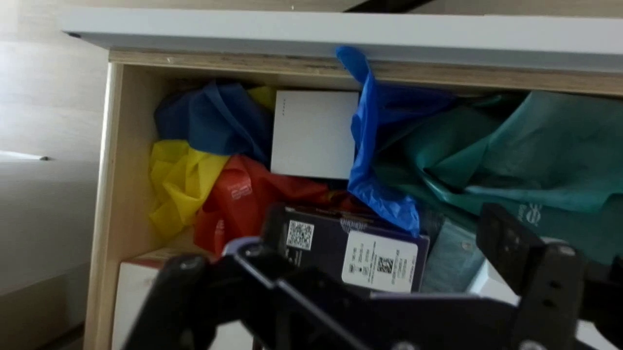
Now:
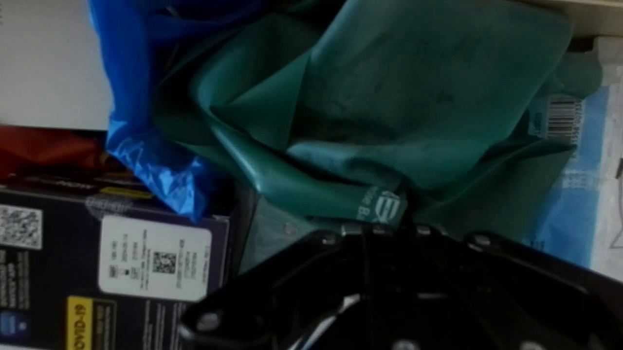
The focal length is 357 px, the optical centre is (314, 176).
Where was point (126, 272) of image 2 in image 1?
[360, 269]
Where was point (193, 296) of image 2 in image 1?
[402, 290]
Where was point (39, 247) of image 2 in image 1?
[309, 248]
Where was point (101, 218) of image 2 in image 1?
[348, 232]
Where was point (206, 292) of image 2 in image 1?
[411, 288]
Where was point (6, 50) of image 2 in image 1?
[284, 130]
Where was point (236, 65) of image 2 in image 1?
[442, 140]
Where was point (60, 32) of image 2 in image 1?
[317, 119]
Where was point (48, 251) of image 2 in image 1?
[314, 251]
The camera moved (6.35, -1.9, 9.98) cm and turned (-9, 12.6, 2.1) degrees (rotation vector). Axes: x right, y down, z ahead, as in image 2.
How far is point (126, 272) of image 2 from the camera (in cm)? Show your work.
Same point in image 1: (360, 269)
Lens distortion: small
Corrected for the turn = (360, 269) rotated by (9, -12.6, -2.1) degrees = (283, 210)
Shift in x = 283 - 126 = 157 px
Pixels from centre = 283 - 314 = -31 px
Depth = (focal length * move right - pixels from centre * move ahead) / shift = (357 * 6.35 - (-31) * 9.98) / 157 = (2266.95 - (-309.38)) / 157 = 2576.33 / 157 = 16.4 cm
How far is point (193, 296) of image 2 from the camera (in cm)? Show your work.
Same point in image 1: (402, 290)
Lens distortion: small
Corrected for the turn = (402, 290) rotated by (9, -12.6, -2.1) degrees = (323, 226)
Shift in x = 323 - 193 = 130 px
Pixels from centre = 323 - 314 = 9 px
Depth = (focal length * move right - pixels from centre * move ahead) / shift = (357 * 6.35 - 9 * 9.98) / 130 = (2266.95 - 89.82) / 130 = 2177.13 / 130 = 16.7 cm
